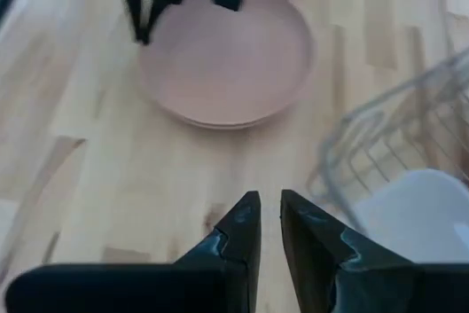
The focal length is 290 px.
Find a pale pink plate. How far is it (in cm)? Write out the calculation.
Position in the image: (226, 58)
Edges: (140, 64), (311, 64)
Size in the image = 311 - 140 = 171 px
Real size ≈ 19.7 cm
Distance = focal length · real size / size in the image = 290 · 19.7 / 171 = 33.4 cm
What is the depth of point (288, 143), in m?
0.330
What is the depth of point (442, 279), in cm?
3.3
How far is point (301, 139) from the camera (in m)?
0.334
